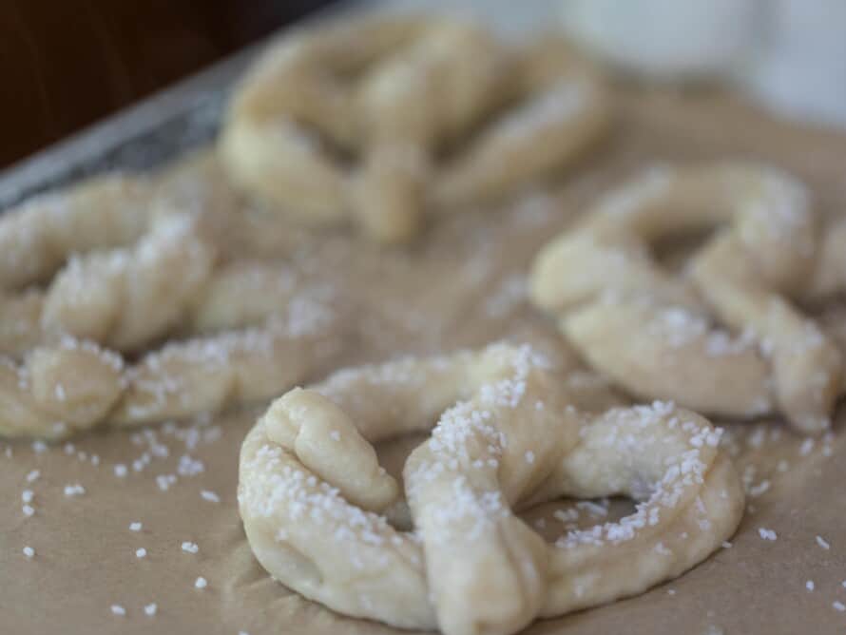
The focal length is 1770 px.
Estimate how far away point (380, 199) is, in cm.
54.9
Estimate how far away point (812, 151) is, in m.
0.603
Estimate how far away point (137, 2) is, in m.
0.638
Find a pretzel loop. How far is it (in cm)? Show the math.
Location: (398, 122)
Opposite edges: (223, 133), (605, 110)
Size in the image = √((605 - 223)² + (133 - 110)²) = 383 px
True size ≈ 12.5 cm
Depth = focal length · true size / size in the image = 1770 · 12.5 / 383 = 57.8 cm
